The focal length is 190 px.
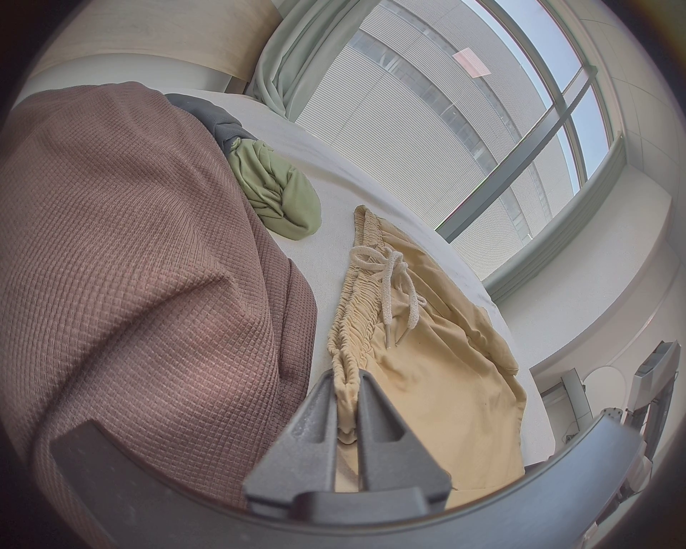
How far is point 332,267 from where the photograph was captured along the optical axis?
0.18 meters

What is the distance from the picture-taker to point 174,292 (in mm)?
51

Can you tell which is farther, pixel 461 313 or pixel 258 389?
pixel 461 313

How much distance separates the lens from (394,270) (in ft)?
0.57

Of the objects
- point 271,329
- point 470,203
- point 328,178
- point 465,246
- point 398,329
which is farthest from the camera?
point 465,246

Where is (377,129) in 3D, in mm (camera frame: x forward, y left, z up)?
(905, -204, 852)

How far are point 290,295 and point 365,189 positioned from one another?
0.47 m

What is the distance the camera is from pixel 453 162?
101.4cm

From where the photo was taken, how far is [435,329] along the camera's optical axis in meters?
0.18

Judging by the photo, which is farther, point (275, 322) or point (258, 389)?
point (275, 322)

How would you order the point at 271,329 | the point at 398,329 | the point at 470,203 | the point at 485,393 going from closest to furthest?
the point at 271,329 → the point at 398,329 → the point at 485,393 → the point at 470,203

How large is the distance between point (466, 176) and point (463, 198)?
0.17 m

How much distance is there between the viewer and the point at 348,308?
0.417 ft

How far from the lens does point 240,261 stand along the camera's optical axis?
90 mm

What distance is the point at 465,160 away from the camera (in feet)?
3.26

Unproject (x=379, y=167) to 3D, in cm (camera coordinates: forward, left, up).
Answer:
(106.0, -23.8, 68.2)

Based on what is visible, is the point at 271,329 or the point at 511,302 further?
the point at 511,302

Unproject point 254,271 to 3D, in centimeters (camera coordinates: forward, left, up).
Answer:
(9.5, 4.9, 0.2)

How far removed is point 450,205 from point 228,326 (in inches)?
60.56

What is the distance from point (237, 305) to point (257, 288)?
1.9cm

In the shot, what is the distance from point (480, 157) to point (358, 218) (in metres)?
1.37

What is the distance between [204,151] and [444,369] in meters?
0.30

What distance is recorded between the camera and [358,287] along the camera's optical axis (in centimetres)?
14.9
